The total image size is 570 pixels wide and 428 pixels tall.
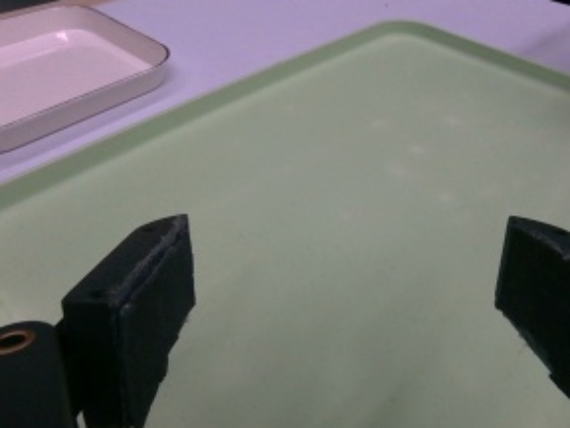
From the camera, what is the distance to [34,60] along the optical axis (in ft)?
1.15

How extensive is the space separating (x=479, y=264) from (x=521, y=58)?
0.22 m

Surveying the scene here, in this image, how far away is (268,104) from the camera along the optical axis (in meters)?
0.29

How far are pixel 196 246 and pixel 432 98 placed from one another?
0.665ft

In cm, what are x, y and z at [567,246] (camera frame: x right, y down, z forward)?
(5.3, 0.6, 7.8)

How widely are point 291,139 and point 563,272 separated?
0.667 feet

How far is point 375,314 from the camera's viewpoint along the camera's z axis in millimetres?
179

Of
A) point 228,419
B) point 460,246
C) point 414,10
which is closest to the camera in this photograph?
point 228,419

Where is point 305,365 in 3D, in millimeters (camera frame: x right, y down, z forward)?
(8, 58, 163)

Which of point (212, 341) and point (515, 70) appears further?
point (515, 70)

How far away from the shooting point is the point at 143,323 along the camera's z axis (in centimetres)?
7.2

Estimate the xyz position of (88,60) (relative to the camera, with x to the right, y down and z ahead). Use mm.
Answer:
(-156, -122, 348)

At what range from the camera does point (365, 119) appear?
0.28 metres

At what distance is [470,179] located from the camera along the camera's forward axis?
240 mm

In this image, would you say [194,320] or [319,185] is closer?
[194,320]

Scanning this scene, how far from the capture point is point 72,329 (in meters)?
0.07

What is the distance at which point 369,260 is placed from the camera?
199 millimetres

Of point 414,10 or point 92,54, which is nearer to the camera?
point 92,54

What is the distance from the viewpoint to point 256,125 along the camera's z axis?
275 millimetres

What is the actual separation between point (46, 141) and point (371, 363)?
233 millimetres

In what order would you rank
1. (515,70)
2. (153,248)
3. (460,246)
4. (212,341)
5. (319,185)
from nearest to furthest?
(153,248) < (212,341) < (460,246) < (319,185) < (515,70)

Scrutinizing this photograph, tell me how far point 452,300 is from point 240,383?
96 millimetres

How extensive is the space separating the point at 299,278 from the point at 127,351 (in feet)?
0.42
